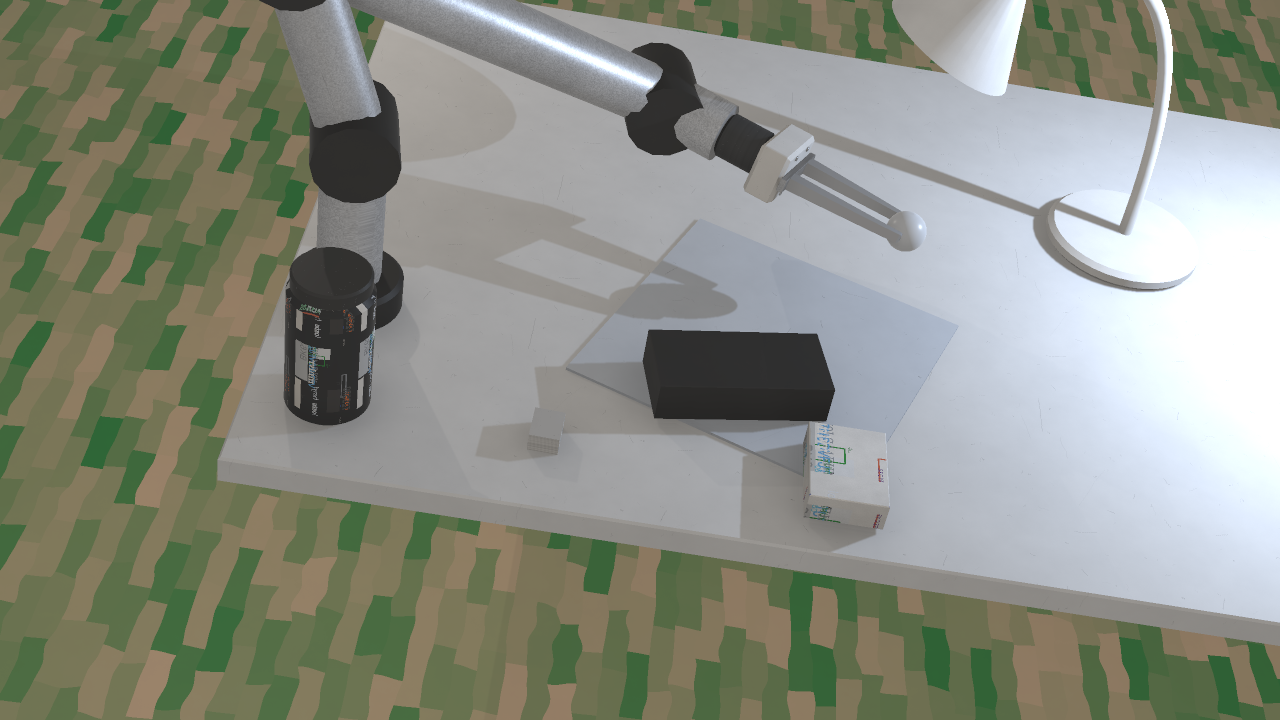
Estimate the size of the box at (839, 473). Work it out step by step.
Real span ~ 7.2 cm
Opposite edges: (803, 468), (888, 481)
Span in the image = sqrt((888 - 803)**2 + (481 - 468)**2) = 86 px
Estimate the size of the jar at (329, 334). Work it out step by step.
Real span ~ 14.8 cm
Opposite edges: (328, 424), (331, 247)
Span in the image = sqrt((331 - 328)**2 + (424 - 247)**2) = 177 px
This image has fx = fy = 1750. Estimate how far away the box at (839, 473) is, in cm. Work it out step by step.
Depth = focal length * real span / span in the image = 1750 * 7.2 / 86 = 146.5 cm
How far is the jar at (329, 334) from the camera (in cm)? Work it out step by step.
Depth = focal length * real span / span in the image = 1750 * 14.8 / 177 = 146.3 cm
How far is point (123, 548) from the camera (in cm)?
213.6
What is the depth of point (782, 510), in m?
1.456
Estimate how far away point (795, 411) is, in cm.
153.1
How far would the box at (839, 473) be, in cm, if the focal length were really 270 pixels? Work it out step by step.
Depth = focal length * real span / span in the image = 270 * 7.2 / 86 = 22.6 cm
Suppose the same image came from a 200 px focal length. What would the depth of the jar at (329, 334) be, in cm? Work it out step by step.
Depth = focal length * real span / span in the image = 200 * 14.8 / 177 = 16.7 cm
